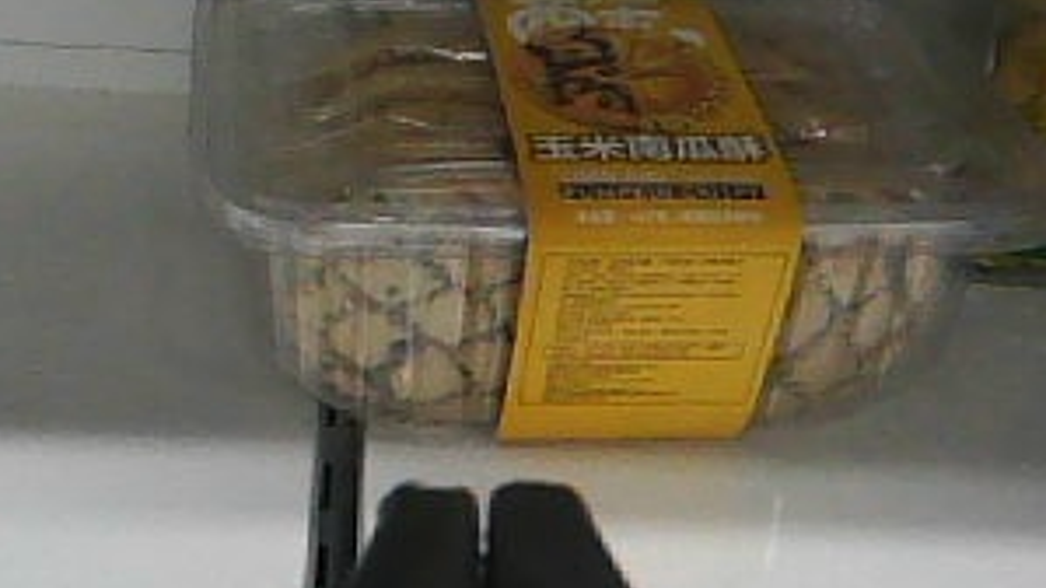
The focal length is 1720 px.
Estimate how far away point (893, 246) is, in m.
0.461
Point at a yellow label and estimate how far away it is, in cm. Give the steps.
Location: (655, 183)
Endpoints: (527, 209), (796, 194)
Span in the image = sqrt((796 - 527)**2 + (209 - 194)**2) = 269 px
Physical span ~ 7.3 cm
Depth = focal length * physical span / span in the image = 1720 * 7.3 / 269 = 46.7 cm
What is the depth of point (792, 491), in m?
0.494
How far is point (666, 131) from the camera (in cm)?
47.3
